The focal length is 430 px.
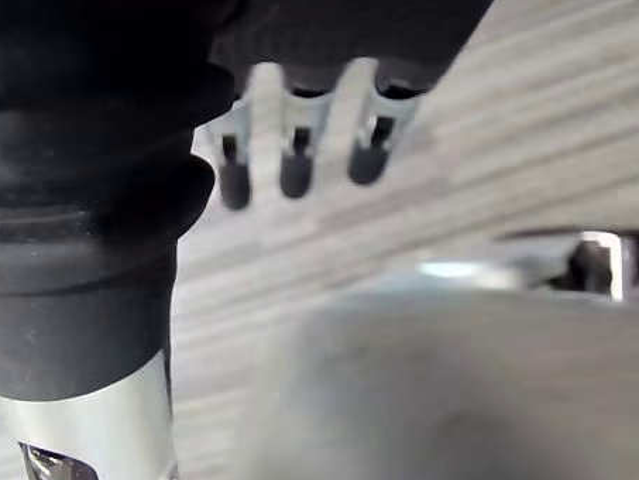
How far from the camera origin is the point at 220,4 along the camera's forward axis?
0.056 meters

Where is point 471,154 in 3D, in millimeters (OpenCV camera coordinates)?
(183, -104, 545)

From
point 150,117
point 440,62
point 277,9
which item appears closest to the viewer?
point 150,117

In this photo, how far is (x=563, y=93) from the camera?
1.800ft

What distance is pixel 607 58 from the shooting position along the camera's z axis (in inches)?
21.76

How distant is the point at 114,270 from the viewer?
0.059 m

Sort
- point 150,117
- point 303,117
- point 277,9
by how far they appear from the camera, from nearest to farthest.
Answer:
point 150,117 → point 277,9 → point 303,117

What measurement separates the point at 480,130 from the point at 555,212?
0.422 feet

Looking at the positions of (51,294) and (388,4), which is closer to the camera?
(51,294)

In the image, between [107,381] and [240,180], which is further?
[240,180]

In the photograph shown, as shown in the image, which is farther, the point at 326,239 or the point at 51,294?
the point at 326,239

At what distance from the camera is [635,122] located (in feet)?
1.745

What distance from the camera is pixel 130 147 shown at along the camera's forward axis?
5.2 centimetres

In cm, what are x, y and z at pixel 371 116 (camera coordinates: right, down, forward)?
(1.7, -4.2, 14.9)

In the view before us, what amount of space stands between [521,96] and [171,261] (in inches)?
22.82

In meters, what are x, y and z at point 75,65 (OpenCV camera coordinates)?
(-0.026, -0.019, 0.044)

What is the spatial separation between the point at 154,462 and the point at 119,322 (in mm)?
34

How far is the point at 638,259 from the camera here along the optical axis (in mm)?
497

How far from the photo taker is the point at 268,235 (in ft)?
1.833

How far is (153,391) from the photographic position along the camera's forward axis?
0.077m

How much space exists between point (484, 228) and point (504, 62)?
8.46 inches

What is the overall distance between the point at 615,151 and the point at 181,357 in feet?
1.882

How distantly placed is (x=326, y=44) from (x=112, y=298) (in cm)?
6.6
